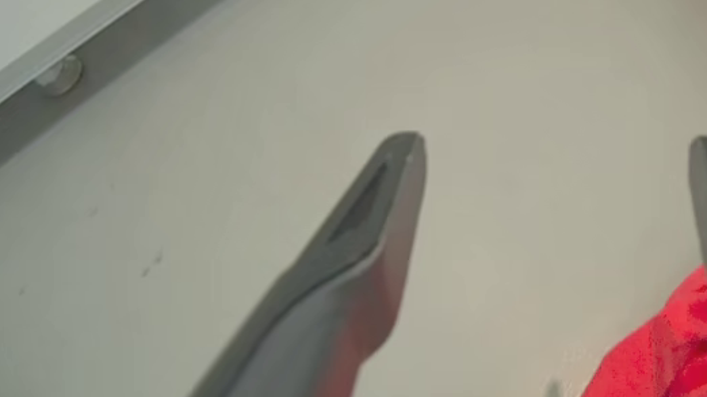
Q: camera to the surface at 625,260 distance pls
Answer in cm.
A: Depth: 35.4 centimeters.
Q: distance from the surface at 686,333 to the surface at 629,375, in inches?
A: The distance is about 1.0 inches.
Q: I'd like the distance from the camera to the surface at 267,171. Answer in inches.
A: Roughly 17.2 inches from the viewpoint.
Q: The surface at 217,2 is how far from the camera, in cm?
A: Looks like 50.6 centimeters.
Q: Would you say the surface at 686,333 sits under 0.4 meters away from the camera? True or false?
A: True
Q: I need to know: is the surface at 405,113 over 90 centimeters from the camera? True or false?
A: False
